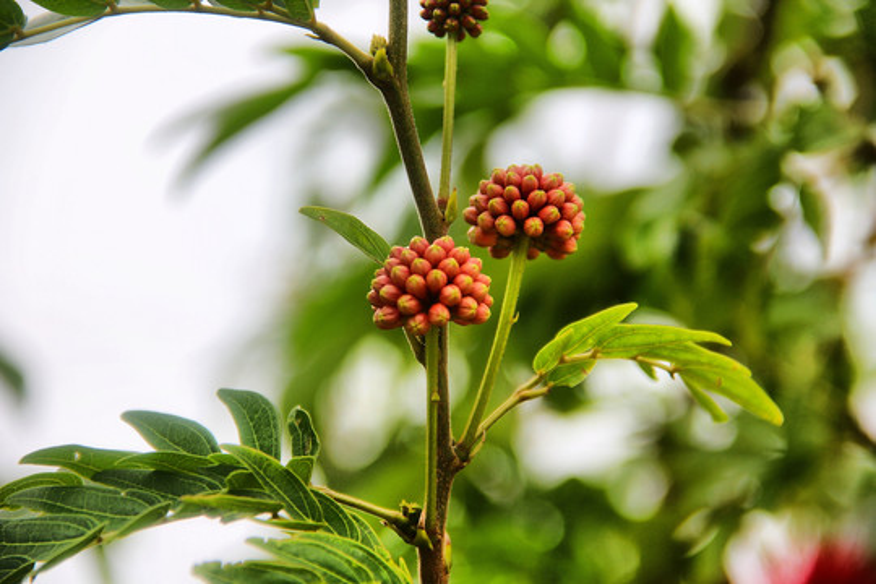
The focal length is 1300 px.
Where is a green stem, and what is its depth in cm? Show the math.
Pixel: (495, 349)
Edge pixels: (464, 461), (528, 237)
Apparent size = sqrt((528 - 464)**2 + (461 - 237)**2) = 233 px
Real size ~ 2.9 cm
Depth = focal length * real size / apparent size = 1300 * 2.9 / 233 = 16.2 cm
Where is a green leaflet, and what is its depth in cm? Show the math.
Pixel: (86, 502)
Edge pixels: (10, 497), (161, 502)
Apparent size = sqrt((161 - 10)**2 + (502 - 497)**2) = 151 px
Real size ~ 1.9 cm
Depth = focal length * real size / apparent size = 1300 * 1.9 / 151 = 16.4 cm
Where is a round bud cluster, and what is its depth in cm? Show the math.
Pixel: (430, 287)
Edge pixels: (369, 292), (489, 283)
Apparent size = sqrt((489 - 369)**2 + (292 - 283)**2) = 120 px
Real size ~ 1.5 cm
Depth = focal length * real size / apparent size = 1300 * 1.5 / 120 = 16.2 cm
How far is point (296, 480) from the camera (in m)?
0.16
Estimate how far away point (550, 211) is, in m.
0.17
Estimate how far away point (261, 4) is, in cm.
17.0
